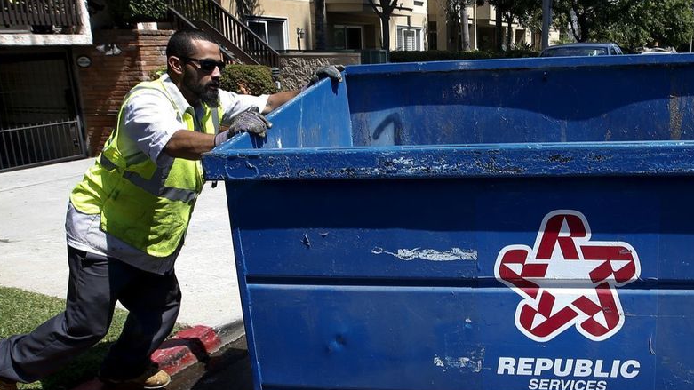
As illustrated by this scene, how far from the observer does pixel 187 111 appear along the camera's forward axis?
138 inches

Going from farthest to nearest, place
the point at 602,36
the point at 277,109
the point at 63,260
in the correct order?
the point at 602,36, the point at 63,260, the point at 277,109

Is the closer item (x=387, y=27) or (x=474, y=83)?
(x=474, y=83)

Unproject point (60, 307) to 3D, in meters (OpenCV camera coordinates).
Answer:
(-1.97, 0.79, 5.46)

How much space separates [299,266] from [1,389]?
6.57 feet

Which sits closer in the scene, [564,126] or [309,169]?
[309,169]

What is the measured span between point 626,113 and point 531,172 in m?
2.23

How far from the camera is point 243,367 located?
469cm

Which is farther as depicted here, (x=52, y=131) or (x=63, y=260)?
(x=52, y=131)

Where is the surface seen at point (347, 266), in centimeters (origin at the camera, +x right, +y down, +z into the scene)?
(0, 24, 260)

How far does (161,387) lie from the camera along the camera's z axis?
429 centimetres

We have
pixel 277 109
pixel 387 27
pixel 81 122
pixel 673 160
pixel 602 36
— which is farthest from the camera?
pixel 602 36

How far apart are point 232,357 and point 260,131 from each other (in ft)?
7.62

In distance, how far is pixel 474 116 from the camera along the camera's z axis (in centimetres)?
452

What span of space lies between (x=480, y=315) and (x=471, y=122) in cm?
219

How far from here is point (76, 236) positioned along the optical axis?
11.6 ft

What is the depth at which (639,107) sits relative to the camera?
14.0 feet

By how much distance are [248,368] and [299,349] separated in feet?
6.82

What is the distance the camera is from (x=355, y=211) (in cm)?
254

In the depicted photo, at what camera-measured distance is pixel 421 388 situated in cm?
265

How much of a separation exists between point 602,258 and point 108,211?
219 centimetres

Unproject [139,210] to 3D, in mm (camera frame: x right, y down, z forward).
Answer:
(-914, 72, 3520)

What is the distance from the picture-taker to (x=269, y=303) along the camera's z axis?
107 inches
